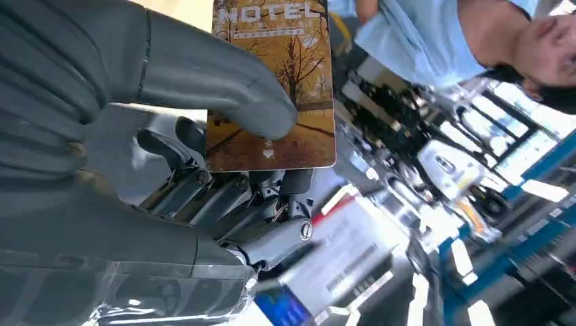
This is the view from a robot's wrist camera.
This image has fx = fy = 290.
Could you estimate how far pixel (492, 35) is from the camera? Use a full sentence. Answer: The distance from the camera to pixel (492, 35) is 730 mm.
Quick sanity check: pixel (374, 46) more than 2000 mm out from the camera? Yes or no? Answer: no
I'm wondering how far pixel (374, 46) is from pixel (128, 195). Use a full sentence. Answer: Taking depth into account, pixel (128, 195) and pixel (374, 46) are 1696 mm apart.
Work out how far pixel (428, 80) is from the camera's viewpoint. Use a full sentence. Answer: Pixel (428, 80) is at a depth of 834 mm.
